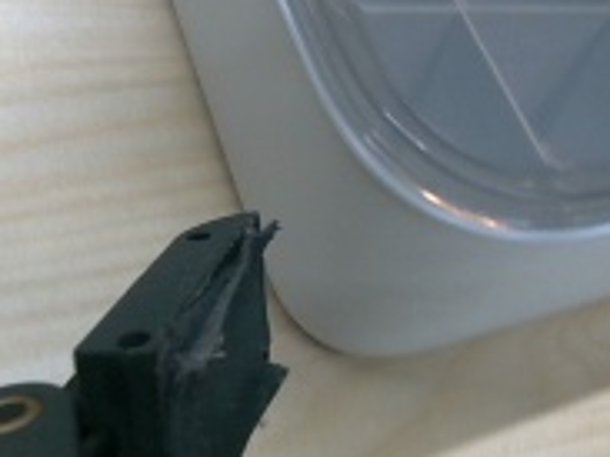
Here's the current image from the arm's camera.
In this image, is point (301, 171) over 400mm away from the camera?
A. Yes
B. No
B
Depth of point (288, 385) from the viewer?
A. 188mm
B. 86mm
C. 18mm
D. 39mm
A
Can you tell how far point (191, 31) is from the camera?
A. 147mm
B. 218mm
B
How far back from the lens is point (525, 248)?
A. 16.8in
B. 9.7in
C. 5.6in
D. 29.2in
C
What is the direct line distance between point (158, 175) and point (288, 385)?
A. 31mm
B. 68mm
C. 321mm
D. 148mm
B
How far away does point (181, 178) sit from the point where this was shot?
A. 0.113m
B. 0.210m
B
